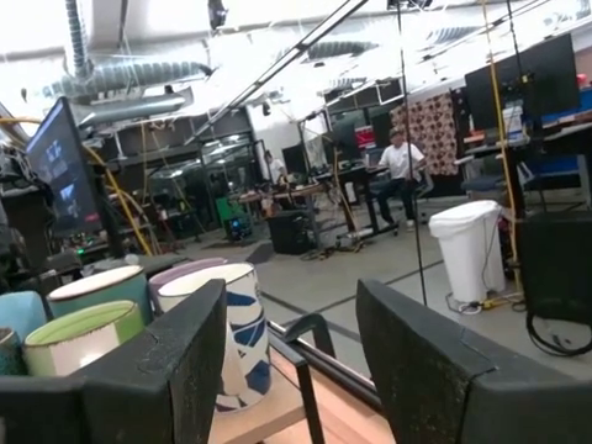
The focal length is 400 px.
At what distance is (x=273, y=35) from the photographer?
15.869ft

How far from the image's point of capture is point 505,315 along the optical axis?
2.50 meters

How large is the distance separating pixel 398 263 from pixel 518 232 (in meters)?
1.71

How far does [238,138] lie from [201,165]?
25.39 inches

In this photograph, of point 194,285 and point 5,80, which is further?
point 5,80

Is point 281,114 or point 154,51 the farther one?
point 281,114

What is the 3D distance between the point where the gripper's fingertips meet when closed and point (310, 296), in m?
3.40

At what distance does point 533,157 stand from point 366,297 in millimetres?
2911

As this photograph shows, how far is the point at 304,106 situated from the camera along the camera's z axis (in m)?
5.58

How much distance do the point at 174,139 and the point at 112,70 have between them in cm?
139.0

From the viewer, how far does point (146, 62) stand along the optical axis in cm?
426.3

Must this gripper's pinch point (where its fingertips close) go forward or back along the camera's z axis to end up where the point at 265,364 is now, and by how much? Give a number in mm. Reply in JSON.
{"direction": "forward", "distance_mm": 226}

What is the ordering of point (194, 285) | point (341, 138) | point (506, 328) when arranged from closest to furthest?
point (194, 285) < point (506, 328) < point (341, 138)

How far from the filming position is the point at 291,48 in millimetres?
4722

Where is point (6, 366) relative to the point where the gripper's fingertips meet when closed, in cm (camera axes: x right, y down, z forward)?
(-20.4, 8.3, 15.0)

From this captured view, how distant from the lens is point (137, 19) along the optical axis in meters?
3.84

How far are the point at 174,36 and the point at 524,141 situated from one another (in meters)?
3.68

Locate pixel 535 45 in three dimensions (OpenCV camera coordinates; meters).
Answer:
(1.386, -1.030, 2.447)

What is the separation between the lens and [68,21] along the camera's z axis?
3.20m

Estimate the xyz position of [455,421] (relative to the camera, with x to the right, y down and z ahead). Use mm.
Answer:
(25, 31, 64)

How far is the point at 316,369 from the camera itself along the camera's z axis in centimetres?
66.5

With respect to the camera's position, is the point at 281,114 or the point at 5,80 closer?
the point at 5,80

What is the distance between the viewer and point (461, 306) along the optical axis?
2760 mm

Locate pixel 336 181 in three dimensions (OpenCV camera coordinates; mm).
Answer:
(456, -473, 4784)

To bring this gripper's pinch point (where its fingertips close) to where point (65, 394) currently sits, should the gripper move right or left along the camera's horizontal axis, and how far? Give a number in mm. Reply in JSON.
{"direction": "left", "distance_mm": 20}

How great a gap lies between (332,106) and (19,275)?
5.35m

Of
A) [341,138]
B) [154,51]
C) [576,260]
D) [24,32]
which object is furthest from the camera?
[341,138]
